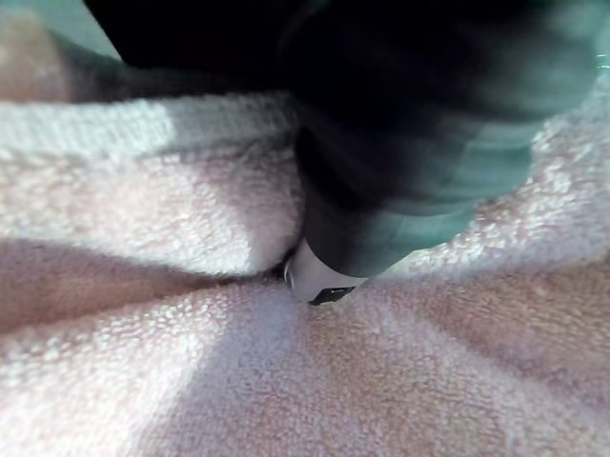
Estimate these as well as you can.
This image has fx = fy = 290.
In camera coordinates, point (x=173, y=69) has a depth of 96 millimeters.
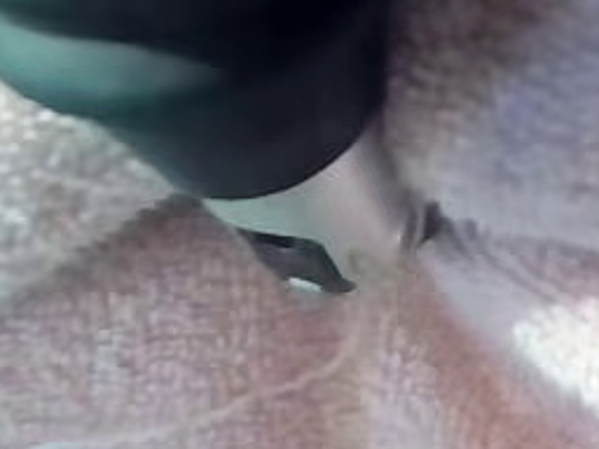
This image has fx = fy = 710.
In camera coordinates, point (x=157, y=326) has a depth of 96 millimeters.
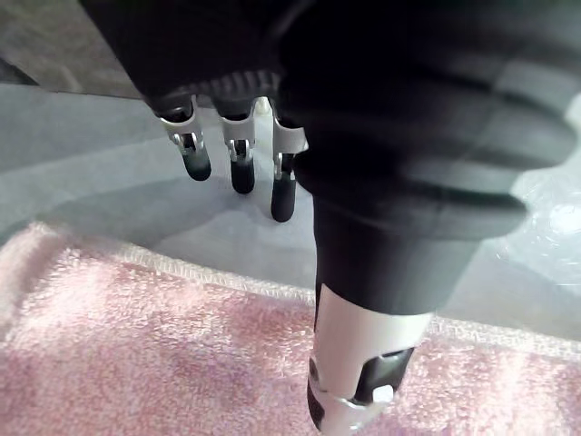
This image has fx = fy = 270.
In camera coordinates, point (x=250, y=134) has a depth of 143 millimeters.
